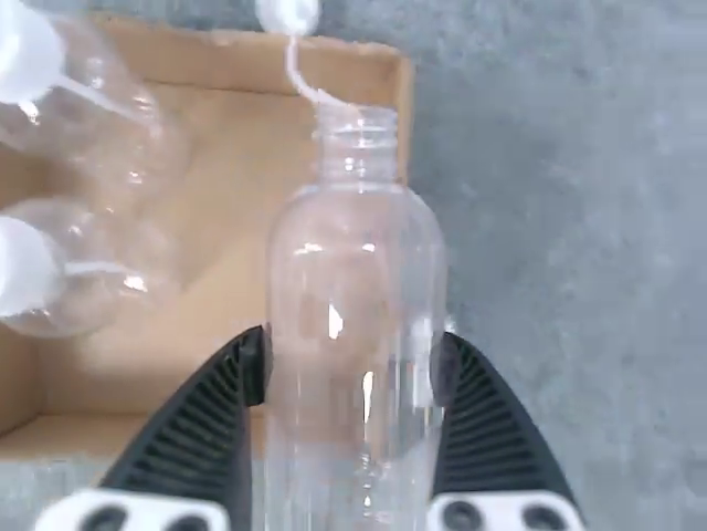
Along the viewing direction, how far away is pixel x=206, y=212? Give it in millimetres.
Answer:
Around 270 mm
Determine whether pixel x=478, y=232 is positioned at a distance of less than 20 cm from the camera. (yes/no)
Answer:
No
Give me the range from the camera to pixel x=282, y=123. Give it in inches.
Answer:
Around 10.7 in
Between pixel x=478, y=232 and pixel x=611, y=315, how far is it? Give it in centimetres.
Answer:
Around 8.7 cm
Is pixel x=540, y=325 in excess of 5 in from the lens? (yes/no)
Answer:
Yes
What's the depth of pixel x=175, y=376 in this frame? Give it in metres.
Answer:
Around 0.267 m
